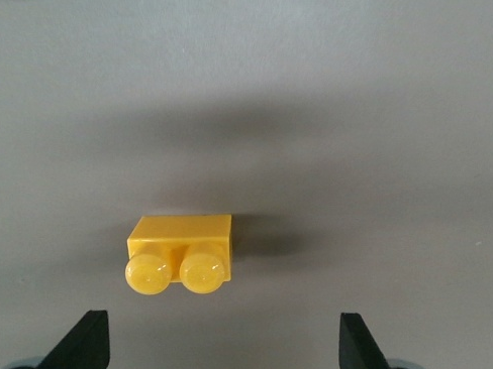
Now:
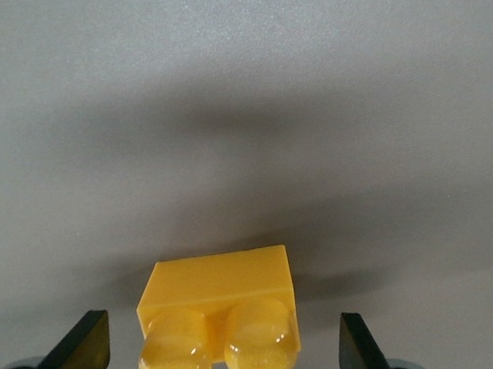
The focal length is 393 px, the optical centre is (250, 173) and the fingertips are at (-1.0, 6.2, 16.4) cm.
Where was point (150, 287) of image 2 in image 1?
[136, 229]
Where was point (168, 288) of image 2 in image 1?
[148, 231]
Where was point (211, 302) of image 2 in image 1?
[175, 241]
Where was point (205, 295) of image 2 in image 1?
[172, 237]
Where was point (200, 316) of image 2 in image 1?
[168, 249]
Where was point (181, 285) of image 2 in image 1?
[157, 230]
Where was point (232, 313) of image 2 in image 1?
[188, 249]
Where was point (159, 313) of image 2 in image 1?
[141, 244]
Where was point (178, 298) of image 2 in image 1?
[154, 237]
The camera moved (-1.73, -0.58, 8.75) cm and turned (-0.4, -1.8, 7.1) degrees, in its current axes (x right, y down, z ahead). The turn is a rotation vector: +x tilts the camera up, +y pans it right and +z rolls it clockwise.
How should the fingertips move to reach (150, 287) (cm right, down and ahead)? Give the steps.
Match in image 1: (136, 229)
Lens distortion: small
Without the rotation = (136, 229) rotated by (0.4, 1.8, -7.1) degrees = (157, 239)
Parallax in y = 239 − 287 = -48 px
Pixels from centre = 239 − 173 = 66 px
Depth = (focal length × move down − pixels from centre × move ahead) ÷ parallax = (393 × (-0.58) − 66 × 8.75) ÷ (-48) = (-227.94 − 577.5) ÷ (-48) = -805.44 ÷ (-48) = 16.8 cm
Right of the camera = (x − centre x) × depth ÷ focal length = (150 − 250) × 16.8 ÷ 393 = -4.3 cm
Down from the camera = (y − centre y) × depth ÷ focal length = (287 − 173) × 16.8 ÷ 393 = 4.9 cm
Offset = (right, down, depth) − fingertips = (-4.3, 4.9, 16.8) − (-1.0, 6.2, 16.4) = (-3.3, -1.3, 0.4) cm
Between the fingers? maybe
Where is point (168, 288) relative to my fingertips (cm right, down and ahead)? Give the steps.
Match in image 1: (148, 231)
Lens distortion: small
Without the rotation = (148, 231) rotated by (0.4, 1.8, -7.1) degrees = (169, 239)
Parallax in y = 239 − 288 = -49 px
Pixels from centre = 239 − 173 = 66 px
Depth = (focal length × move down − pixels from centre × move ahead) ÷ parallax = (393 × (-0.58) − 66 × 8.75) ÷ (-49) = (-227.94 − 577.5) ÷ (-49) = -805.44 ÷ (-49) = 16.4 cm
Right of the camera = (x − centre x) × depth ÷ focal length = (168 − 250) × 16.4 ÷ 393 = -3.4 cm
Down from the camera = (y − centre y) × depth ÷ focal length = (288 − 173) × 16.4 ÷ 393 = 4.8 cm
Offset = (right, down, depth) − fingertips = (-3.4, 4.8, 16.4) − (-1.0, 6.2, 16.4) = (-2.4, -1.4, 0.0) cm
Between the fingers? maybe
